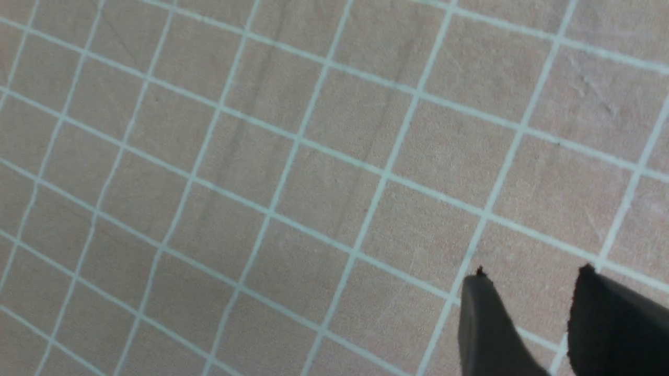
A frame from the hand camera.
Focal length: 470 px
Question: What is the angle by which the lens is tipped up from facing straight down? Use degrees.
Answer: 19 degrees

